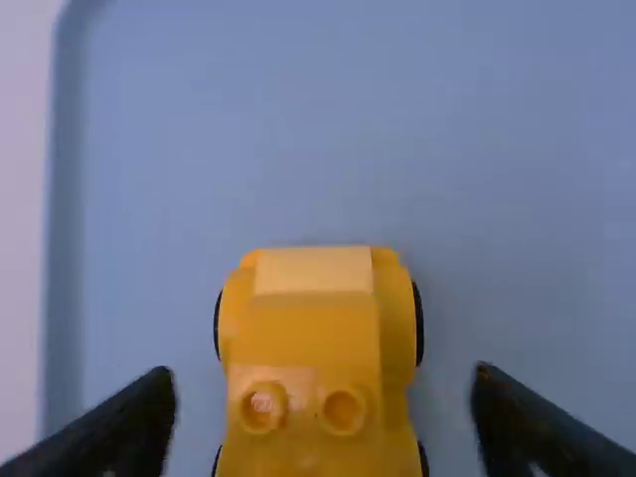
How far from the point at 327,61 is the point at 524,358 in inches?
5.44

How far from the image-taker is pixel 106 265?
0.492 ft

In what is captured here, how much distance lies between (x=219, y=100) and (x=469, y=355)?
0.14m

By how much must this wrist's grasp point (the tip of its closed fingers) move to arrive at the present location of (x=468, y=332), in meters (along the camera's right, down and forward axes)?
(0.051, -0.004, 0.041)

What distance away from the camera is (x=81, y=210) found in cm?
15.7

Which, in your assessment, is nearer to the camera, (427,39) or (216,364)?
(216,364)

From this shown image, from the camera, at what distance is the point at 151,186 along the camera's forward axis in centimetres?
15.7

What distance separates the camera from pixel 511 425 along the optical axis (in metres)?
0.07

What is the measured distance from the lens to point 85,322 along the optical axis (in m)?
0.15

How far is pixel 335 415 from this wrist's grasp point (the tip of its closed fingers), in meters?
0.02

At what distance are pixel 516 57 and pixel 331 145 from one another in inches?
3.35

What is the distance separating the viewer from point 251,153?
157 millimetres

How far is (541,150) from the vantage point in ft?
0.49

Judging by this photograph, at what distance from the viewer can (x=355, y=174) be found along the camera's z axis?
152 millimetres

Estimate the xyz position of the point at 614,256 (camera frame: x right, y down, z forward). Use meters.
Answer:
(0.106, 0.005, 0.138)

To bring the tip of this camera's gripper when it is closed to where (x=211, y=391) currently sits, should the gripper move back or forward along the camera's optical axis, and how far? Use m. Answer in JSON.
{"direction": "forward", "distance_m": 0.042}

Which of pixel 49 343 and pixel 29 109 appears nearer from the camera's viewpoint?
pixel 49 343

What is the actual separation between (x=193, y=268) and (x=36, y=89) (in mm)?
117

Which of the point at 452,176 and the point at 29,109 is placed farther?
the point at 29,109

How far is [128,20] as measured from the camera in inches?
6.88

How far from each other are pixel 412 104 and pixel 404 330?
0.10m

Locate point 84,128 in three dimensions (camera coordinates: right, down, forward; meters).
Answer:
(-0.100, -0.049, 0.164)

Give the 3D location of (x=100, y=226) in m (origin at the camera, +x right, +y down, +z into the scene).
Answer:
(-0.087, -0.007, 0.154)

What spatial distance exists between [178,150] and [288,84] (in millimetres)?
53

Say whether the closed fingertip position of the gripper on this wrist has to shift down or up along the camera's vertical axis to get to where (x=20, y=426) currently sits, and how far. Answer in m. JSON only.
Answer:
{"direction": "down", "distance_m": 0.033}
